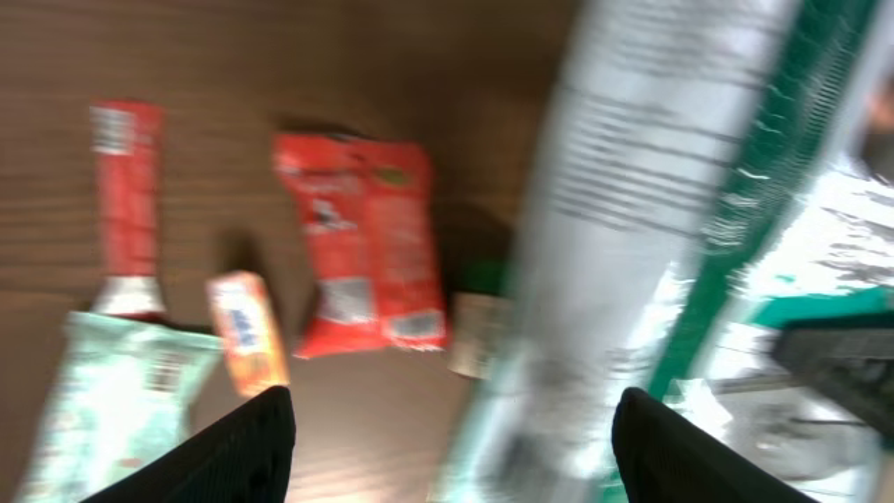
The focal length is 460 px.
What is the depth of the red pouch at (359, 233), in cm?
33.7
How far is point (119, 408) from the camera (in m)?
0.275
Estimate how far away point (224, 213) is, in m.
0.326
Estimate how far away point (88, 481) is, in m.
0.270
